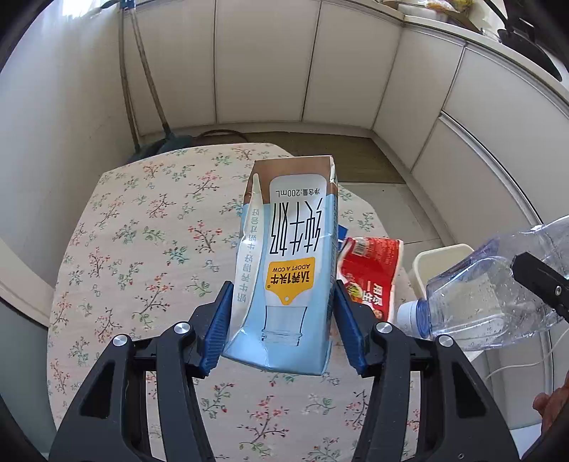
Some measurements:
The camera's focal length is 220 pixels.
depth to the spot at (332,86): 82.1 centimeters.
camera depth of the spot at (362,116): 96.4 centimeters.
the spot at (271,126) camera range: 97.2 centimeters.
